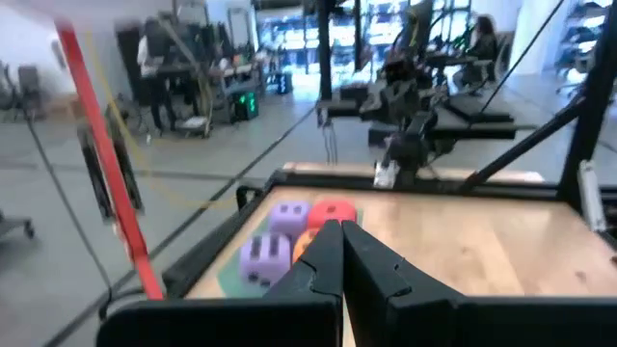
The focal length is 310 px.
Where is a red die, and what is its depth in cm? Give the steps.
Location: (329, 210)
Edge pixels: (308, 214), (356, 214)
Size in the image = 356 - 308 = 48 px
Actual size: about 8.3 cm
Depth = focal length * actual size / size in the image = 310 * 8.3 / 48 = 53.6 cm
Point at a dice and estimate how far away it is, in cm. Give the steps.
Location: (266, 250)
Edge pixels: (265, 234), (265, 286)
Size in the image = 286 - 234 = 52 px
Actual size: about 8.3 cm
Depth = focal length * actual size / size in the image = 310 * 8.3 / 52 = 49.5 cm
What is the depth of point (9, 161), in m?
3.749
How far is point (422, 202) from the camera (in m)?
0.748
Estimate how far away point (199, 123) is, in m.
4.365
